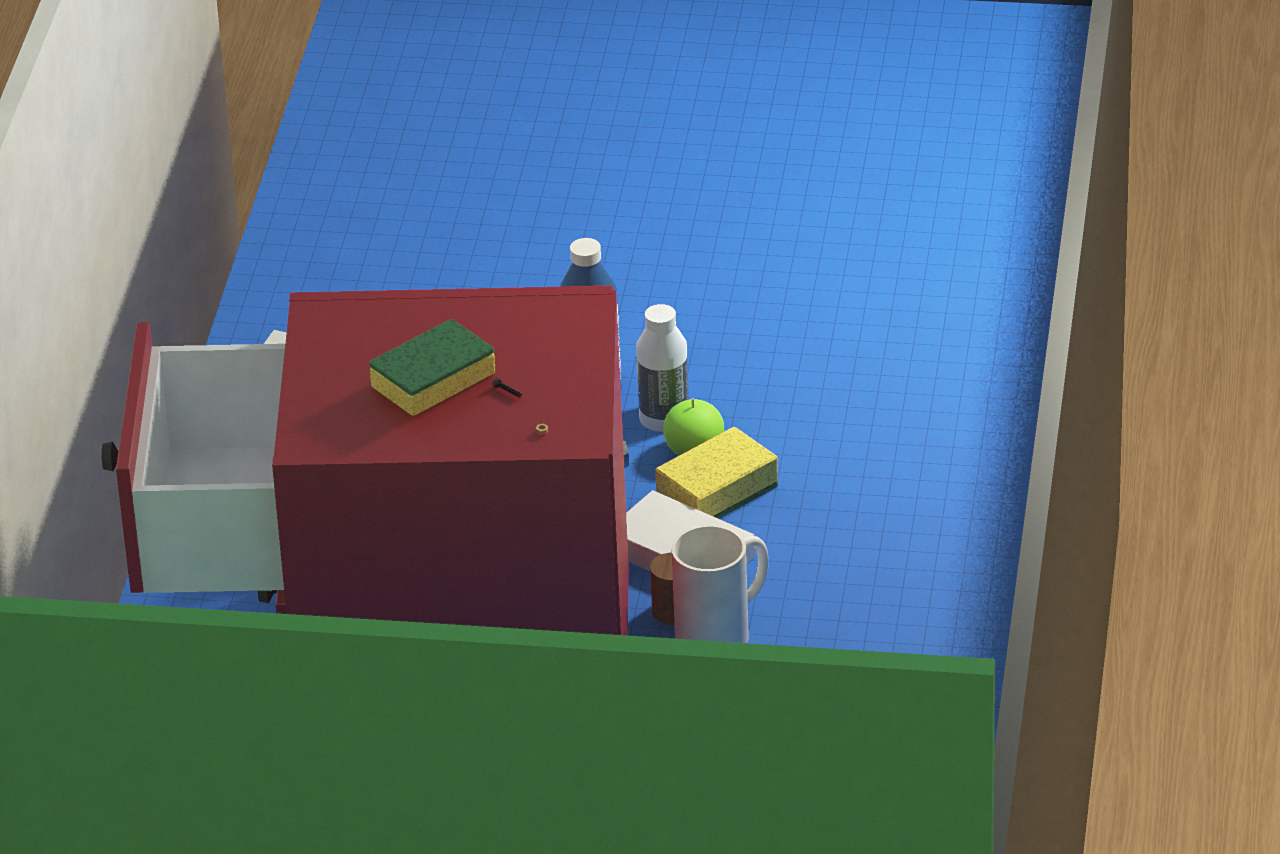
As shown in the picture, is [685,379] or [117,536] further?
[117,536]

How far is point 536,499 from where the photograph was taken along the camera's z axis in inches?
188.60

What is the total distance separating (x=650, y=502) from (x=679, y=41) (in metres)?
0.851

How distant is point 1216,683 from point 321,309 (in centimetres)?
158.3

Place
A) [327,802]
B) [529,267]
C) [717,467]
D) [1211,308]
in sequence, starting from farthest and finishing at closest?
[1211,308]
[529,267]
[717,467]
[327,802]

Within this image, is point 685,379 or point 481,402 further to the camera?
point 685,379

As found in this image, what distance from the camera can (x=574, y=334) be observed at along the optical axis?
491.0 centimetres

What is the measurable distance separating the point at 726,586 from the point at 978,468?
38.6cm

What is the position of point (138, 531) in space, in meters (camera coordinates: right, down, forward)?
(-0.453, 0.094, 4.845)

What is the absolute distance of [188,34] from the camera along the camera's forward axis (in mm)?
5967

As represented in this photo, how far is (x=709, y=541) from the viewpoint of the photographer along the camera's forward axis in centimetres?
504.9

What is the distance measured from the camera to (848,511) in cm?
522.7

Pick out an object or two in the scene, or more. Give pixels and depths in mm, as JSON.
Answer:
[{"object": "sponge", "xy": [432, 367], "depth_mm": 4828}]

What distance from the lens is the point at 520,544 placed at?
4.822 meters

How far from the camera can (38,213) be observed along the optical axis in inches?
209.98

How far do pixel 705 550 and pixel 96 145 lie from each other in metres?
0.903

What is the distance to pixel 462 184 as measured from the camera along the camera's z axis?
18.667ft

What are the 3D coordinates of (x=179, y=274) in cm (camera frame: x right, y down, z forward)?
(-51.5, -17.0, 599.2)
